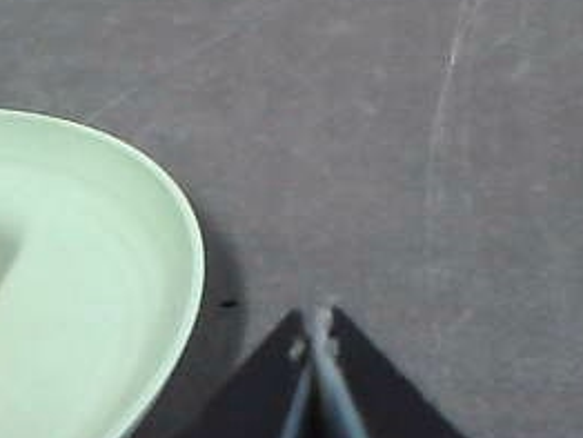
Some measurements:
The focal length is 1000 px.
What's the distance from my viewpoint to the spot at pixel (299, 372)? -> 11.1 cm
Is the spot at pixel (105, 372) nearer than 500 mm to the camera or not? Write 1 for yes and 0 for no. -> 1
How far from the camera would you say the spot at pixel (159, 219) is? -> 32.1 cm
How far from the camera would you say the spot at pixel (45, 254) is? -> 33.2 cm
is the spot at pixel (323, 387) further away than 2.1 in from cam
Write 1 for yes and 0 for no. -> 1
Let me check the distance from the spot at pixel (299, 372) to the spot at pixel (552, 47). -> 36.2 cm
